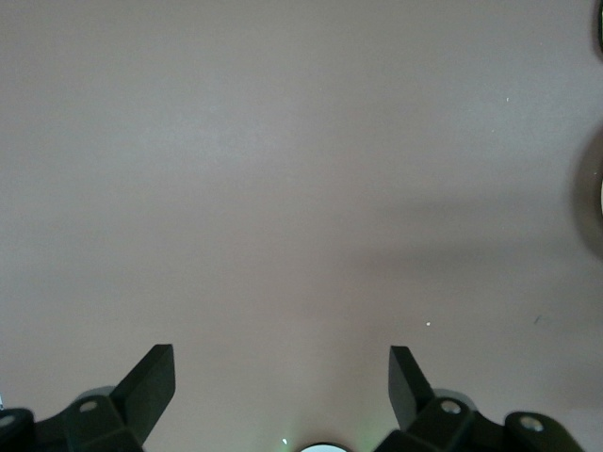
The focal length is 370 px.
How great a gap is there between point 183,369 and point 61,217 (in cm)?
35.9

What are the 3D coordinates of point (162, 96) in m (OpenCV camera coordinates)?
(-0.238, -0.224, 0.609)

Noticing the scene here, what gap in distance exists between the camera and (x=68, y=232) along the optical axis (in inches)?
26.08

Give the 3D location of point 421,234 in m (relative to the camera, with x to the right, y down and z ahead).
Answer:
(0.199, 0.008, 0.621)

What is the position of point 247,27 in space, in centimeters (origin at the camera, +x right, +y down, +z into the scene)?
(-9.2, -32.4, 58.1)

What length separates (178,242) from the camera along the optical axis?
652mm

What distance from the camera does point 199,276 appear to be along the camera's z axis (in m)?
0.661

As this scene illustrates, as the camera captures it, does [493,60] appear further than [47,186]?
No

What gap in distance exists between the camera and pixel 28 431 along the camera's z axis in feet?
0.321

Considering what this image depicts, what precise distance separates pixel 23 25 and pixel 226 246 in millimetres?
496

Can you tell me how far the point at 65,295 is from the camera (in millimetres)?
685

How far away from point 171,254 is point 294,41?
1.371 feet

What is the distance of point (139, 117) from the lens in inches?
24.31

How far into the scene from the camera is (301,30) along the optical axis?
57.6 cm

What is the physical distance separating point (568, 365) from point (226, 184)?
0.684m

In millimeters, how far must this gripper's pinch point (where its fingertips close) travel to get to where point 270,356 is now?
545

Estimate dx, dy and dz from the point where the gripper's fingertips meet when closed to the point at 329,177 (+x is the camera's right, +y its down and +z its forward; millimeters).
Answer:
(52, -150, 450)

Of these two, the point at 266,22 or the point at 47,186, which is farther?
the point at 47,186

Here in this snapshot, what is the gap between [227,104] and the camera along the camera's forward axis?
604 mm

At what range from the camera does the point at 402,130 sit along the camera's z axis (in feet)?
1.946

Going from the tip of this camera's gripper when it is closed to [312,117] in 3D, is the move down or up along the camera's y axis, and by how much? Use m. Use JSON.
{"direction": "up", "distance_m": 0.247}

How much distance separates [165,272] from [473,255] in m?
0.545

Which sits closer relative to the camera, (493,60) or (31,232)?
(493,60)

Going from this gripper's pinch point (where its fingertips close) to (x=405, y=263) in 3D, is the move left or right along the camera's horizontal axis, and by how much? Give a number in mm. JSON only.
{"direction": "right", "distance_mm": 185}

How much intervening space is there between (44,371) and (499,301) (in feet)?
2.865
